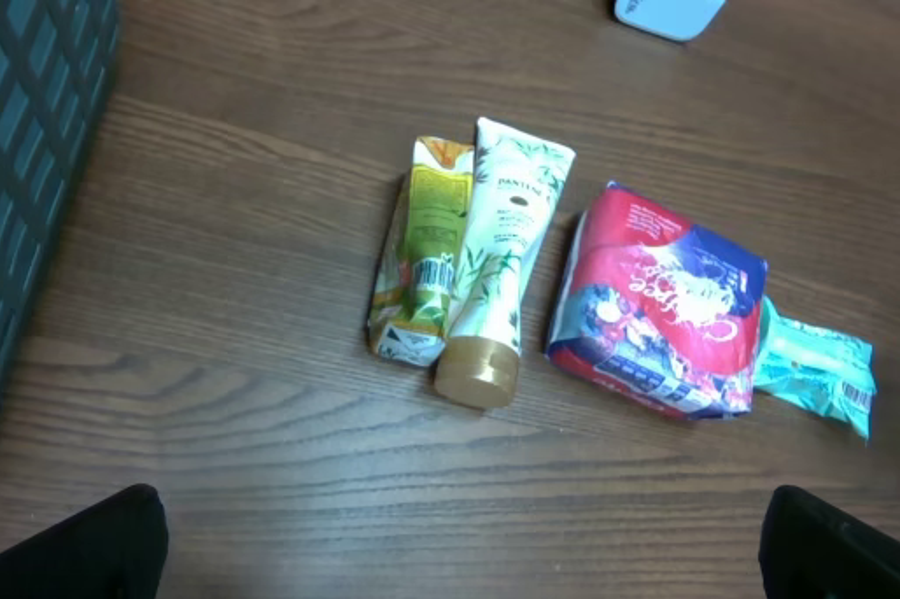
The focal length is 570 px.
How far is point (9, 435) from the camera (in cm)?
28.7
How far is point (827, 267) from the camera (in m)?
0.488
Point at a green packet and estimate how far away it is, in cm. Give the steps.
Position in the image: (815, 359)
Opposite edges: (798, 408), (832, 331)
Apparent size = sqrt((832 - 798)**2 + (408 - 331)**2) = 84 px
Actual size ~ 6.4 cm
Distance from the camera = focal length * actual size / apparent size = 570 * 6.4 / 84 = 43.4 cm
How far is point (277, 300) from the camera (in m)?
0.347
